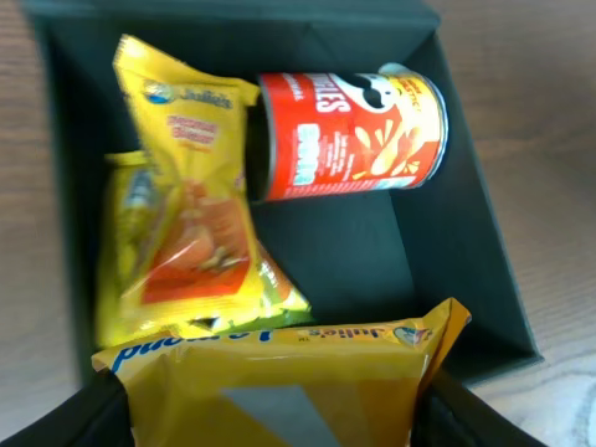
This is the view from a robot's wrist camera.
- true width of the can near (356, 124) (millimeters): 60
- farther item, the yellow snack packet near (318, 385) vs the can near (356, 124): can
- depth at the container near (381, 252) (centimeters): 26.3
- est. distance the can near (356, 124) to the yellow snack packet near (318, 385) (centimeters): 14.9
